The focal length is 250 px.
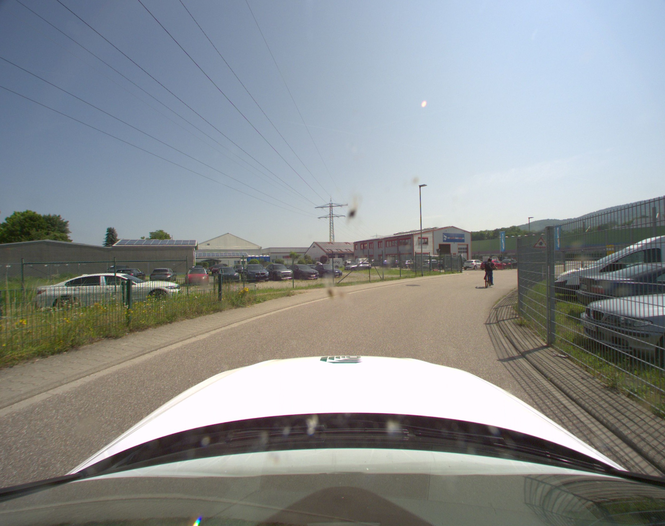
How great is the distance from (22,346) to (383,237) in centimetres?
6207

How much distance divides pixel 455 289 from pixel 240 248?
76363 millimetres

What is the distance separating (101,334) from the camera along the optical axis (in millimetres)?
4817

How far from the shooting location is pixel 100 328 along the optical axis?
16.2ft

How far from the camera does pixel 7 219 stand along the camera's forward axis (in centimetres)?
6227

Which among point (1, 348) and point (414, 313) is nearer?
point (1, 348)

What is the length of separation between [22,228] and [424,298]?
305 feet

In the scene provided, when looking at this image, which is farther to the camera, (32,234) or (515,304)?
(32,234)

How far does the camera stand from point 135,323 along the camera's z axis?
526 cm

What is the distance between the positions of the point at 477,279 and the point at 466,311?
12.4m

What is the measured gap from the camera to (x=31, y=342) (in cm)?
394

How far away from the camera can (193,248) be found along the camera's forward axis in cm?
4010

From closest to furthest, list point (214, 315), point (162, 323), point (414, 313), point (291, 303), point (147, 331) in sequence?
point (147, 331), point (162, 323), point (214, 315), point (414, 313), point (291, 303)

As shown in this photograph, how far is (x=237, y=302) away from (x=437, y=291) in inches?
360

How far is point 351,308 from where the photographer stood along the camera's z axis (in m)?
7.92

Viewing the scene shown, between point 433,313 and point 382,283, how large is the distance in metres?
8.28

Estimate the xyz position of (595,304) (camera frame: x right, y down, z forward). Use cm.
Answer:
(336, 55, 324)

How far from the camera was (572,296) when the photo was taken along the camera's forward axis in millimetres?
3696

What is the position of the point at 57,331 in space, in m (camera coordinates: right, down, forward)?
(-5.04, 1.25, 4.47)

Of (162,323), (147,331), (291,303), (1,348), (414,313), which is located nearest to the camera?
(1,348)

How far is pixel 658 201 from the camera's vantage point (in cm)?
233

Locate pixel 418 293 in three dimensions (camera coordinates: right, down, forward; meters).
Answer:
(3.72, 1.44, 11.43)

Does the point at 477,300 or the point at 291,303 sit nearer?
the point at 291,303
